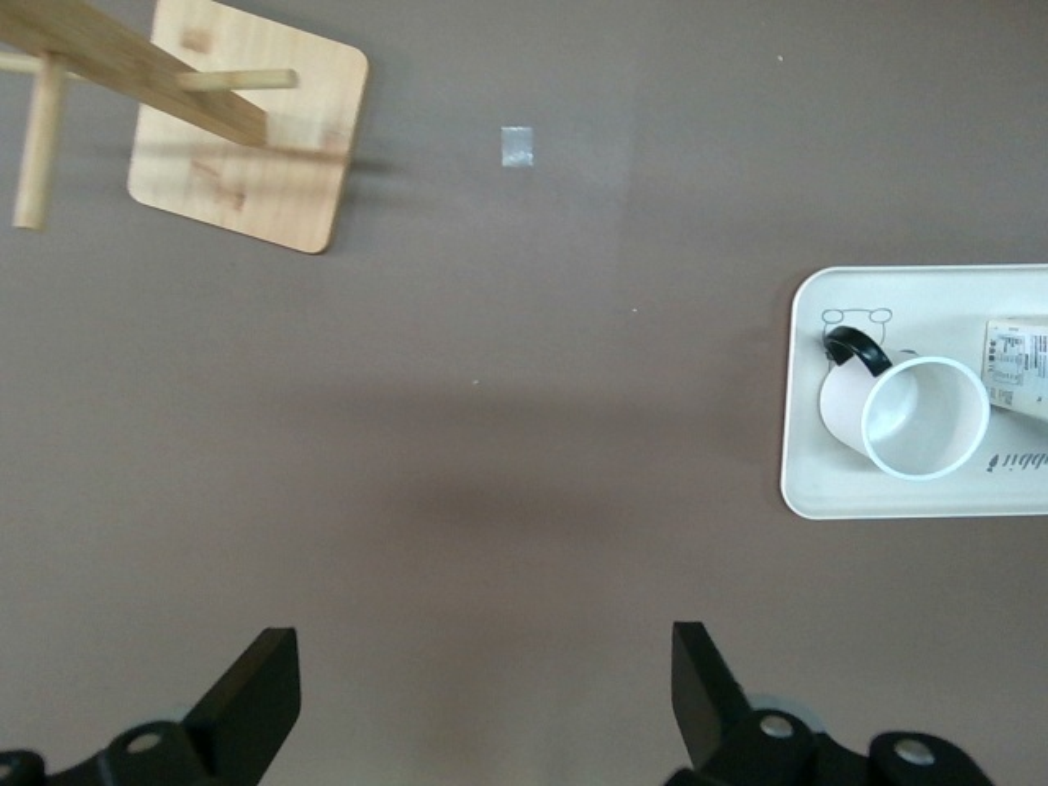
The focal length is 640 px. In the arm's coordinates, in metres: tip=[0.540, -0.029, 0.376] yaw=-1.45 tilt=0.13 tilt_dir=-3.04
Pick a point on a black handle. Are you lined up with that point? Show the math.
Black handle: at (845, 343)
Where the gripper would land: (517, 373)
Error right in the picture: about 0.249 m
Error up in the picture: about 0.028 m
Picture right, in the arm's axes = (cos(yaw), sin(yaw)) = (cos(-1.45), sin(-1.45)) = (0.121, -0.993)
Picture up, in the arm's axes = (-sin(yaw), cos(yaw)) = (0.993, 0.121)
Move = error right * picture right + error up * picture up = 0.249 * (0.121, -0.993) + 0.028 * (0.993, 0.121) = (0.058, -0.244) m
Target = tip + move = (0.540, -0.029) + (0.058, -0.244) = (0.598, -0.273) m
Distance to move = sqrt(0.058^2 + (-0.244)^2) = 0.251 m
Lined up (within 0.02 m)? 0.251 >= 0.02, so no
